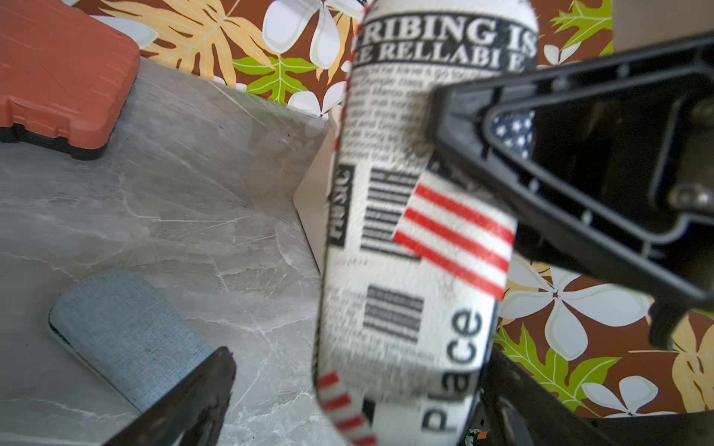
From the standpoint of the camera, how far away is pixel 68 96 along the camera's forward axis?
25.4cm

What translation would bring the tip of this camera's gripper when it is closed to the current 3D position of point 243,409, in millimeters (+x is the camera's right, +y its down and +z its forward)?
(-116, 132, 163)

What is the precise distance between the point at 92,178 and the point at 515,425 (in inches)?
16.33

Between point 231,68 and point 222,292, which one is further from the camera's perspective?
point 231,68

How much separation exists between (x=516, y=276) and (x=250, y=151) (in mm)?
668

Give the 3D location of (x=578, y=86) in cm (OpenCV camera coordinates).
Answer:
(5.5, -3.1, 6.2)

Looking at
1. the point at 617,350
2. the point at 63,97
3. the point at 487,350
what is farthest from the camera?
the point at 617,350

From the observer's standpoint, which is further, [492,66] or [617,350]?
[617,350]

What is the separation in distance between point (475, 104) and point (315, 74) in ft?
2.152

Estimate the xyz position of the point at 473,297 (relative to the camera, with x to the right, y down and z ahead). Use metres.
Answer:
(0.036, 0.022, 0.075)

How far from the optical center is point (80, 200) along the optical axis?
0.263m

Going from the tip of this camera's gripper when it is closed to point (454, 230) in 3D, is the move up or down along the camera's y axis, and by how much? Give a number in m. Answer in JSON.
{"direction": "up", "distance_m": 0.047}

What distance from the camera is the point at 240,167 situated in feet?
1.397

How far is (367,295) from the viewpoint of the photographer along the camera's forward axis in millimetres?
82

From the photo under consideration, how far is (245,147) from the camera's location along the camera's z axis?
0.456 metres

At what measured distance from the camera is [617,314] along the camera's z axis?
1.653 ft

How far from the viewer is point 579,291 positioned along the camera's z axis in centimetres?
54.4

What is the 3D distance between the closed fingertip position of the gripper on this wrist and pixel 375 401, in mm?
15

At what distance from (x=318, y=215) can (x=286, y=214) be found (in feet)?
0.228

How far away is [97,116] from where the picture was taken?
262 millimetres

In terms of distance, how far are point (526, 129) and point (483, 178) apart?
2.0 cm

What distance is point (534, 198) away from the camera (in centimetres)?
6.2

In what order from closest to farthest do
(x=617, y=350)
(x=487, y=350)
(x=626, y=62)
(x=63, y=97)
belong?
(x=626, y=62)
(x=487, y=350)
(x=63, y=97)
(x=617, y=350)

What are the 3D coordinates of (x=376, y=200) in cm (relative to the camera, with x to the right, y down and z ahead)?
(0.7, -0.6, 8.0)

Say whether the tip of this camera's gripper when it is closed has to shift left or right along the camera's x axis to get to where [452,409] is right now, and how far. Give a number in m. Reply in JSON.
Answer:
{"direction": "right", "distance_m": 0.031}

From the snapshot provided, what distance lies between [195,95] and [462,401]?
1.808 ft

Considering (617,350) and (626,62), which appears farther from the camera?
(617,350)
